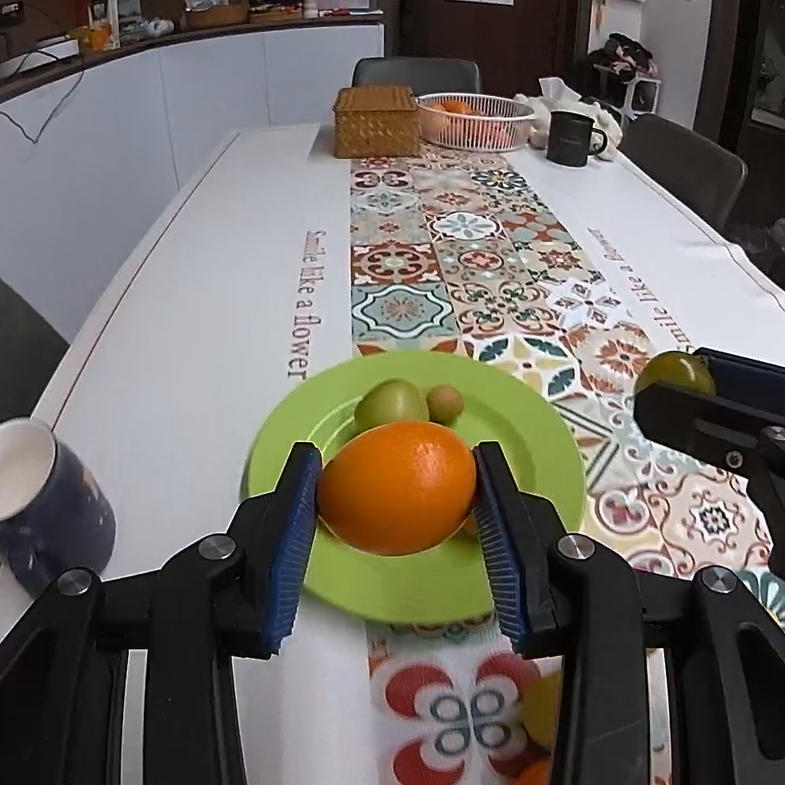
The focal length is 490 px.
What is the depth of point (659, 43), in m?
1.72
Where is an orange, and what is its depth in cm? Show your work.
Location: (398, 488)
Opposite edges: (317, 488), (475, 488)
Apparent size = 475 − 317 = 158 px
Physical size ≈ 3.5 cm
Distance = focal length × physical size / apparent size = 490 × 3.5 / 158 = 10.9 cm
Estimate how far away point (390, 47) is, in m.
1.80
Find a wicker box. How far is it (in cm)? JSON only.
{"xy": [376, 121], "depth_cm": 82.7}
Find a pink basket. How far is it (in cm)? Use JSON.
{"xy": [500, 125], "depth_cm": 86.3}
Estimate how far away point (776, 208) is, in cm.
180.6
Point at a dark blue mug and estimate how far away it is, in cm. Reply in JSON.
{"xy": [33, 500], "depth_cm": 19.7}
